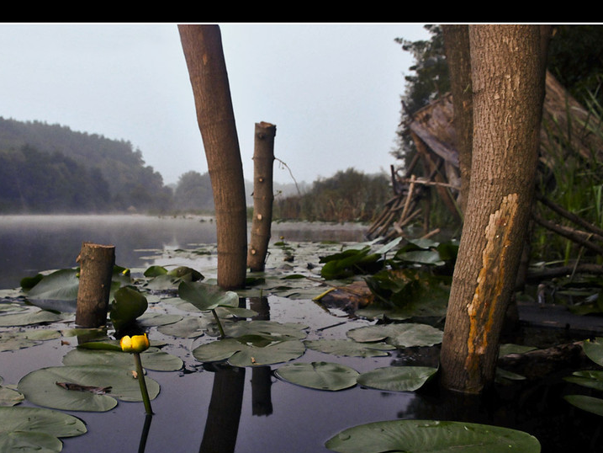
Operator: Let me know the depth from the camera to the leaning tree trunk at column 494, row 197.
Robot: about 93.9 cm
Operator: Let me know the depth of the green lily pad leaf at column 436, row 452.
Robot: about 74.6 cm
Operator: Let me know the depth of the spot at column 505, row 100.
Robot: about 92.9 cm
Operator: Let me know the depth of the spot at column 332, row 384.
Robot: about 104.6 cm
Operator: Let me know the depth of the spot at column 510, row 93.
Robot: about 92.9 cm
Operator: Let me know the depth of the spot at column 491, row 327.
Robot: about 97.1 cm
